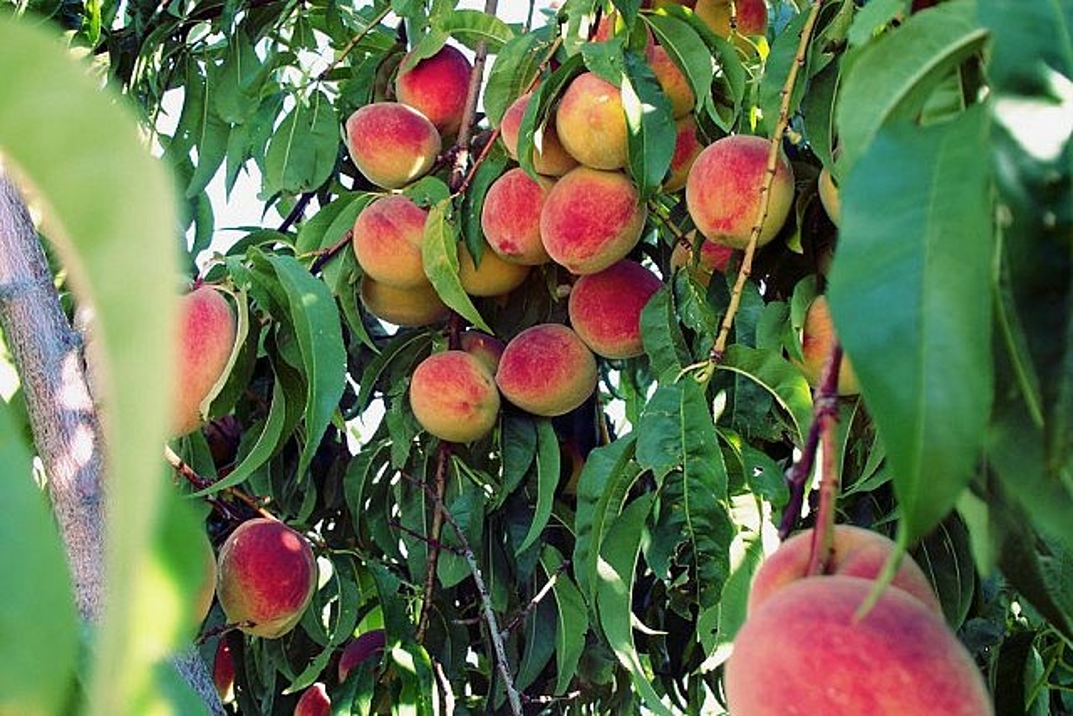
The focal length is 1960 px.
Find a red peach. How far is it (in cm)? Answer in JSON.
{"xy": [265, 577], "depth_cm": 117.1}
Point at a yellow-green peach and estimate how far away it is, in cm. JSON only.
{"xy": [200, 352], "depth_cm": 101.9}
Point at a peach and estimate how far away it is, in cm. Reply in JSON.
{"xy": [840, 562], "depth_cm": 65.4}
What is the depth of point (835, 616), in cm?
60.8
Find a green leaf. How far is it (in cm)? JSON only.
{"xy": [919, 304], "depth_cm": 55.2}
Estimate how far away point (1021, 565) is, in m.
0.603
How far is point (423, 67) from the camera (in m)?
1.362
